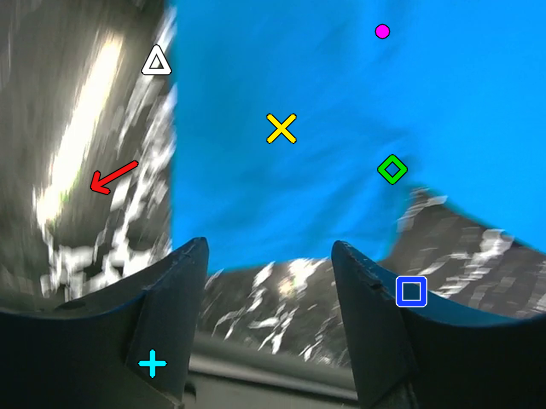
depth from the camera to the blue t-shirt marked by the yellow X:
21.7 centimetres
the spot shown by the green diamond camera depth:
24.8 centimetres
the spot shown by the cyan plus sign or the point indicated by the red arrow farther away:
the point indicated by the red arrow
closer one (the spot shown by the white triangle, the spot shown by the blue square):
the spot shown by the blue square
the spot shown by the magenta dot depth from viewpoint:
20.9 centimetres
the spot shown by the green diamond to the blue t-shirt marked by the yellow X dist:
9.2 centimetres
